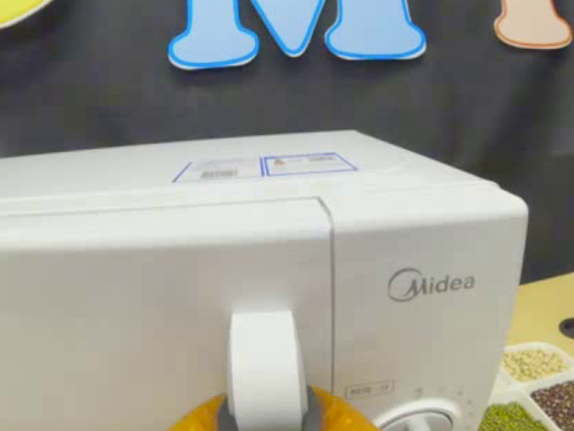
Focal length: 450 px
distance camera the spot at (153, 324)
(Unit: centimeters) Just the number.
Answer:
14.8
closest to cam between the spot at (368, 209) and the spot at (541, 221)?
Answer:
spot at (368, 209)
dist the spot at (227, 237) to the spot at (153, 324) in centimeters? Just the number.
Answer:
4.5
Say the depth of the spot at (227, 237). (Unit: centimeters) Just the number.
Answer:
14.3
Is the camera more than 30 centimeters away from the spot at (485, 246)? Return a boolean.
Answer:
False
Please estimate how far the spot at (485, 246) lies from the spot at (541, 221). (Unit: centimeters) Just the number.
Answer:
61.6
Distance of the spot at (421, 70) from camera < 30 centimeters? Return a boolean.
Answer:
False
